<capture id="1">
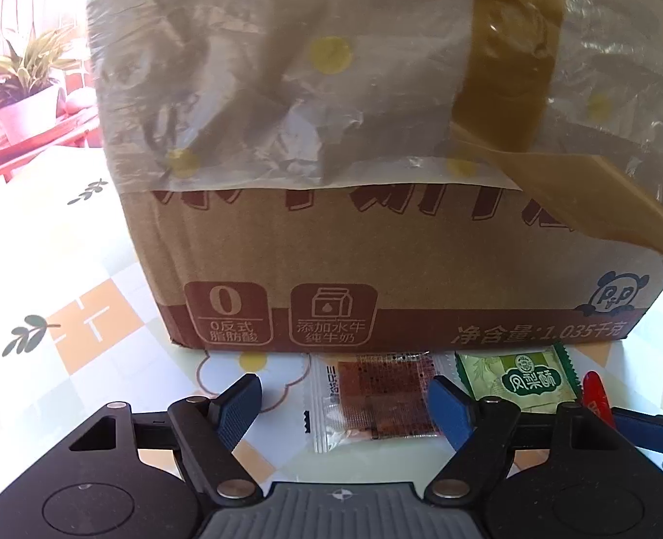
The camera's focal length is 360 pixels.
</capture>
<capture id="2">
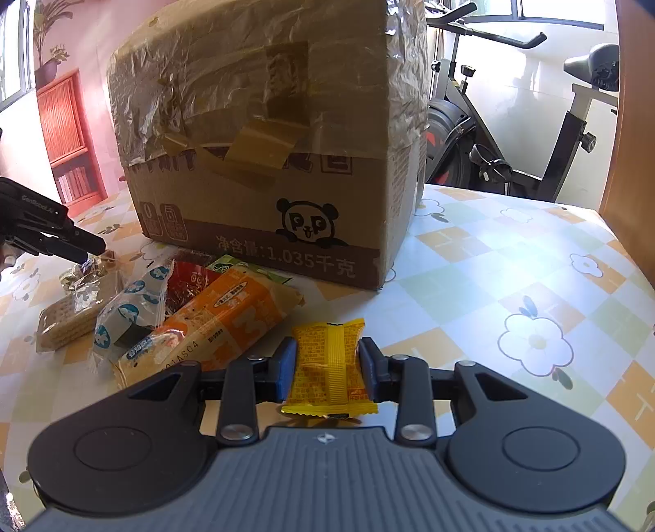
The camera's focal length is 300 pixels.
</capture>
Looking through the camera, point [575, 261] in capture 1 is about 139 mm away.
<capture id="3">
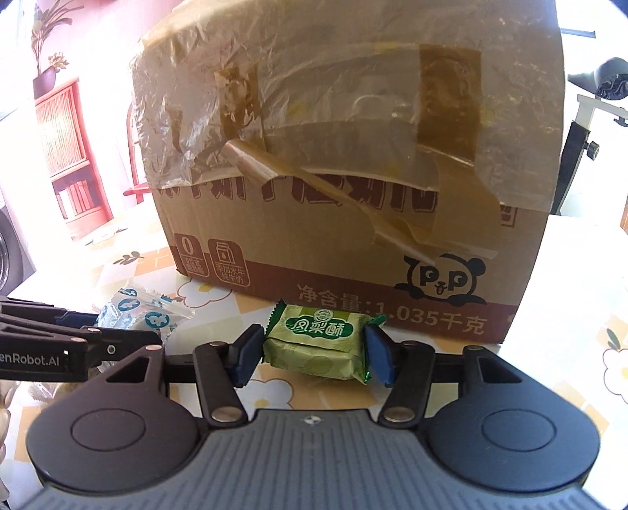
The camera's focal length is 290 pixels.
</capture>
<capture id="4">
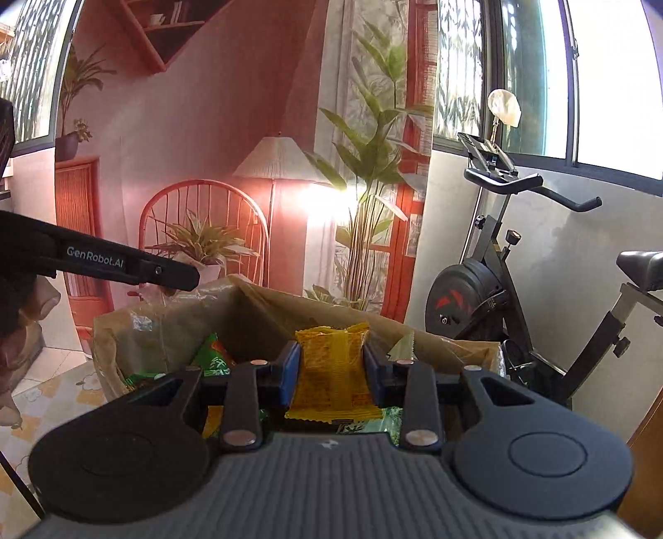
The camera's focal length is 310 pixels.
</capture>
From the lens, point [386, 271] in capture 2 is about 222 mm away.
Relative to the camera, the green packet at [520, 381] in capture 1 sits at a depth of 155 mm.
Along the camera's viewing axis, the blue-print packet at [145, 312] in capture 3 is 164 mm out.
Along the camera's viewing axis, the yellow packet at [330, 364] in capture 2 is 128 mm out.
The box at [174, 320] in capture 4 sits 275 mm from the camera.
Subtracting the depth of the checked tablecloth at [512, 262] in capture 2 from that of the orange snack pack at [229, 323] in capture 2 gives -81 mm.
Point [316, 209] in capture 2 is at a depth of 201 mm.
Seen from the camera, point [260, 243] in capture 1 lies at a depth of 129 mm.
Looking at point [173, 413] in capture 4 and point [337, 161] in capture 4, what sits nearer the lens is point [173, 413] in capture 4.
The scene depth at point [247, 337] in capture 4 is 350 mm.
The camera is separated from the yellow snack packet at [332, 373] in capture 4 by 128 mm.
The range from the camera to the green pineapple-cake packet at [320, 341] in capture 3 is 131 mm.
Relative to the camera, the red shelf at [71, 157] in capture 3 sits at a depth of 666 mm.
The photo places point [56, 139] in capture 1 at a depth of 557 mm.
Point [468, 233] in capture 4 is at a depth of 1421 mm.
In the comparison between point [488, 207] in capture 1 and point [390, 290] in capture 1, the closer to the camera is point [488, 207] in capture 1.
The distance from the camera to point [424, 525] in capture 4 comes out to 34 mm.
